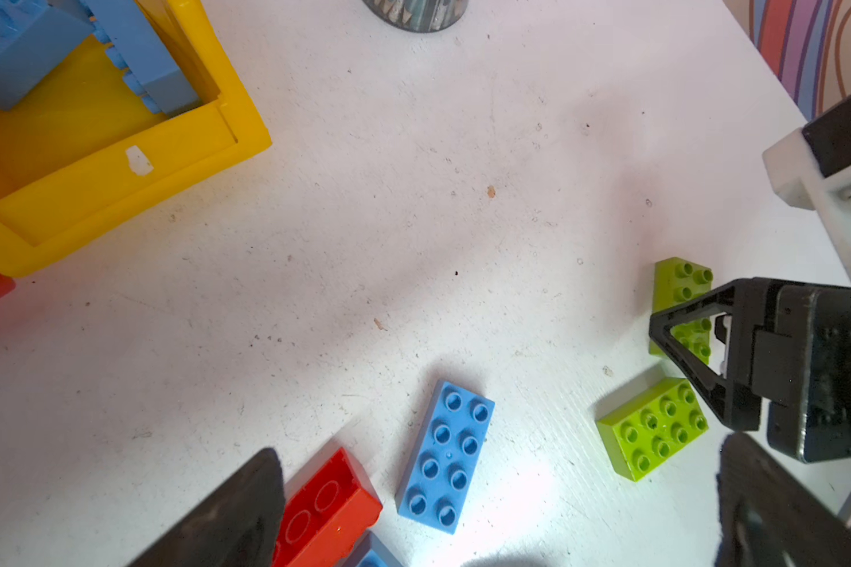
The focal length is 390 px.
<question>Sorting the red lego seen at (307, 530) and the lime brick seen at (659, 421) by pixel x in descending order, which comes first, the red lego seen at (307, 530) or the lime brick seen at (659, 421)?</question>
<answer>The lime brick.</answer>
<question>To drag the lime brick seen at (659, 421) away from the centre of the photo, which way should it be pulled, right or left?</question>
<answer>Right.</answer>
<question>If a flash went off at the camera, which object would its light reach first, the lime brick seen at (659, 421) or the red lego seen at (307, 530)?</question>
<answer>The red lego.</answer>
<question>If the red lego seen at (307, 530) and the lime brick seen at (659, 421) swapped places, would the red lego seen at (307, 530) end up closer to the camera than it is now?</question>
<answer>No.</answer>
